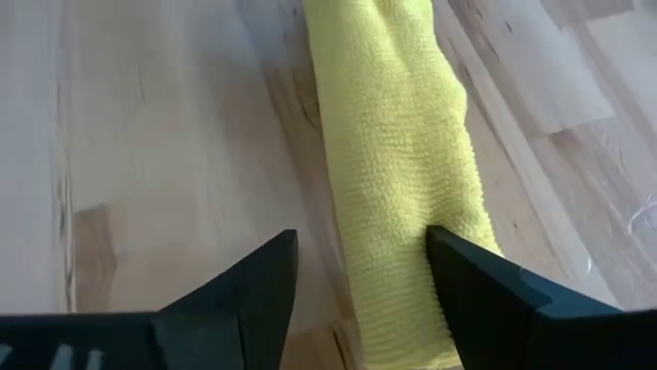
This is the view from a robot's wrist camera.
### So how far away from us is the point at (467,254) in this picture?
8.4 cm

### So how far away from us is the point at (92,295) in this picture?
10.9 cm

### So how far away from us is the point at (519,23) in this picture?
14.7 cm

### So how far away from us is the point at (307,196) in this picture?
12.1 cm

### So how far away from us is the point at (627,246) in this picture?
11.6 cm

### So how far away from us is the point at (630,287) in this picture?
11.2 cm

